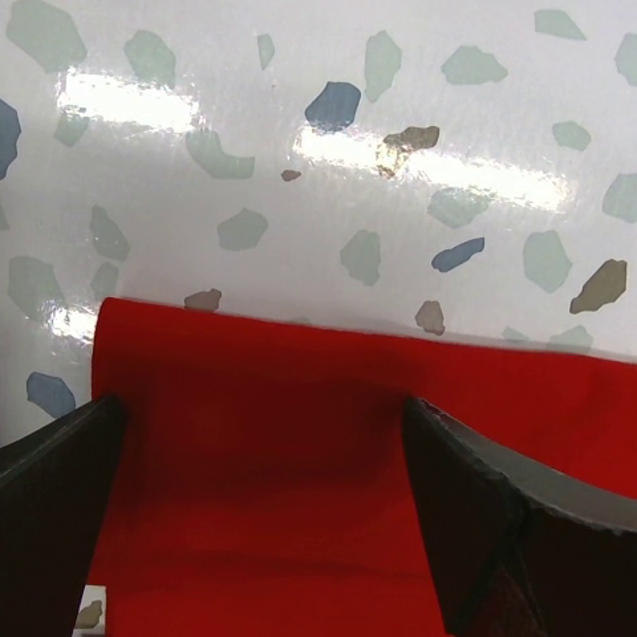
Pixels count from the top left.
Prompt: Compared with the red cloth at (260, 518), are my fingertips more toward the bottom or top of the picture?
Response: top

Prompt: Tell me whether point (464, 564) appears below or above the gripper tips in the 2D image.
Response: below

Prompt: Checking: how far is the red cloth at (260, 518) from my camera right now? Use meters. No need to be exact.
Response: 0.16 m

